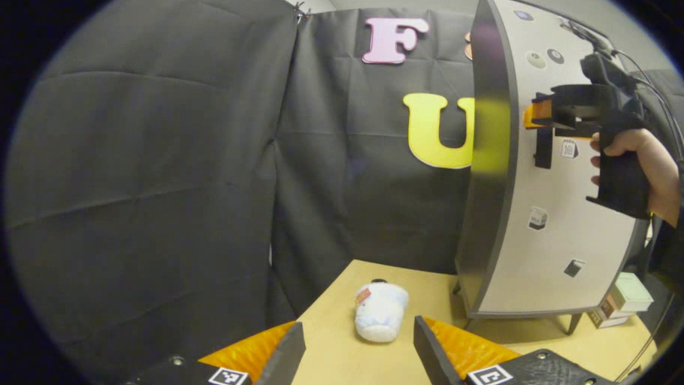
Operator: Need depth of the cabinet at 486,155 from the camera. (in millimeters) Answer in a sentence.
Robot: The depth of the cabinet at 486,155 is 503 mm.
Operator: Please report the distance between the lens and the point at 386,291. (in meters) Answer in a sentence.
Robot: The range from the camera to the point at 386,291 is 0.536 m.
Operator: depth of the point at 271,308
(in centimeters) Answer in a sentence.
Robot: The distance between the lens and the point at 271,308 is 97.9 cm.
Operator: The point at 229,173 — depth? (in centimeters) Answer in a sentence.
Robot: Measured from the camera, the point at 229,173 is 78.1 cm away.
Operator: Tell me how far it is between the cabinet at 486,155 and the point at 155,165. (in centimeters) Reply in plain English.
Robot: Straight-line distance, the cabinet at 486,155 to the point at 155,165: 90.2 cm.
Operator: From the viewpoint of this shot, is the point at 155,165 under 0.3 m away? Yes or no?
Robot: no
